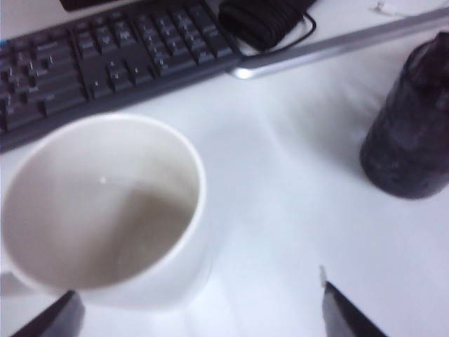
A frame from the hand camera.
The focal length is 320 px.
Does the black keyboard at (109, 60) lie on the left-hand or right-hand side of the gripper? Left.
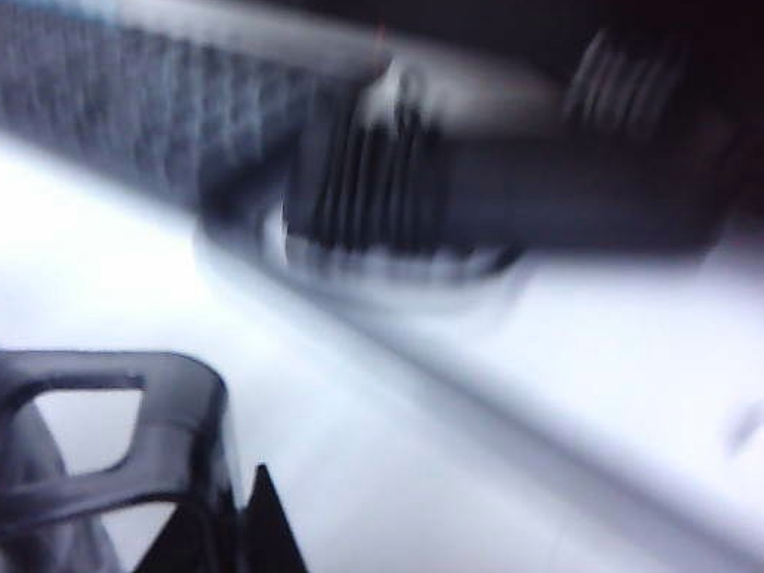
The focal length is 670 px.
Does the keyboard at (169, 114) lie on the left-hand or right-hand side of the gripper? Left.
